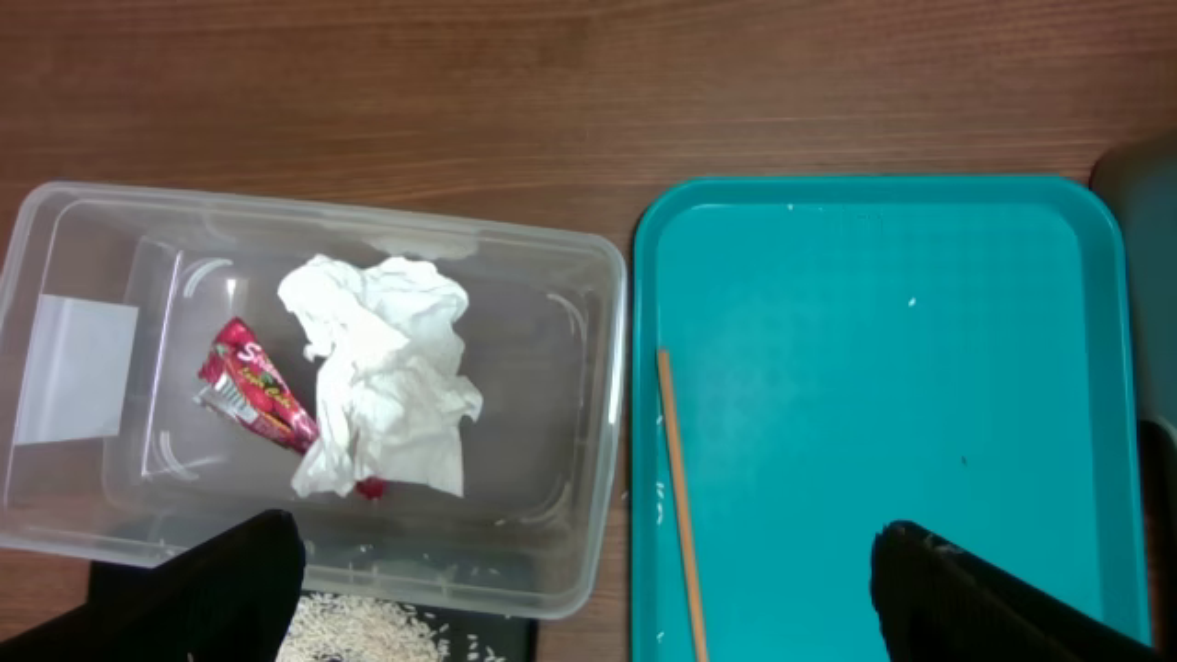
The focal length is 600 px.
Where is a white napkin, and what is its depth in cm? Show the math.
Position in the image: (385, 376)
Opposite edges: (380, 263), (380, 479)
Size in the image = 479 - 263 = 216 px
Physical size: about 12.7 cm
Distance from the camera = focal length * physical size / size in the image = 600 * 12.7 / 216 = 35.3 cm
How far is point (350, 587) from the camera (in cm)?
29.5
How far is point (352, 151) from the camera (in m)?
0.412
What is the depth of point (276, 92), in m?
0.419
